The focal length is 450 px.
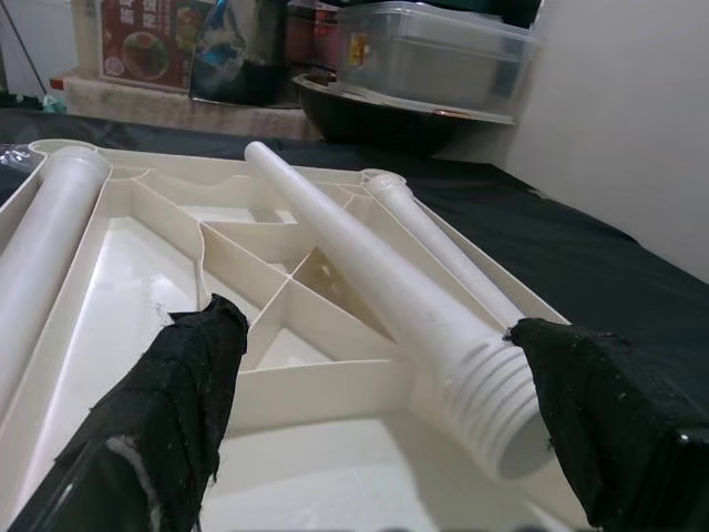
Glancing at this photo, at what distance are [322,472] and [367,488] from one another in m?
0.020

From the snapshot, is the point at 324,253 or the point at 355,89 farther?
the point at 355,89

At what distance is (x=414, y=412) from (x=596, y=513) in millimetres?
167

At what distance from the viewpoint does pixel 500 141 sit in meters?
0.886

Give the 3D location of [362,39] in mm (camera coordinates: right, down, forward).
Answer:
(10, -412, 813)

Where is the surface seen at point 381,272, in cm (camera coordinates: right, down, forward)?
(1.4, 0.3, 25.0)

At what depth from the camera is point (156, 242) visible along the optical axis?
1.097 feet

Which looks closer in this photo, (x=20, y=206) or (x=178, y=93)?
(x=20, y=206)

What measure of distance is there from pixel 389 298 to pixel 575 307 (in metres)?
0.237

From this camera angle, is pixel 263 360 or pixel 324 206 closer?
pixel 263 360

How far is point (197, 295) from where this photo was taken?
28.4 cm

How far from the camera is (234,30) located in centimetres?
97.3

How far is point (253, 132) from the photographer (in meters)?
1.049

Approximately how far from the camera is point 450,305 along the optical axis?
219 millimetres

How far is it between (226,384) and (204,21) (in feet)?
3.493

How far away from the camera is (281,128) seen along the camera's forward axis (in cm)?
106.2

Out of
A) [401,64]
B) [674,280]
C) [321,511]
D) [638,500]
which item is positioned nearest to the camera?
[638,500]

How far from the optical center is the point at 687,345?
0.373 m

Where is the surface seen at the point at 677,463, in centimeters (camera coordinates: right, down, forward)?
(4.3, 2.6, 6.0)

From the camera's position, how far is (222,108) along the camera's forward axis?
1010mm

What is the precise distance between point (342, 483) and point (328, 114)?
0.733m

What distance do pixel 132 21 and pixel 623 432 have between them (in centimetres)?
112.5

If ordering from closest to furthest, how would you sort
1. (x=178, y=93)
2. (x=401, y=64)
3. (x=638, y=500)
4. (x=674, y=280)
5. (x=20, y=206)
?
1. (x=638, y=500)
2. (x=20, y=206)
3. (x=674, y=280)
4. (x=401, y=64)
5. (x=178, y=93)
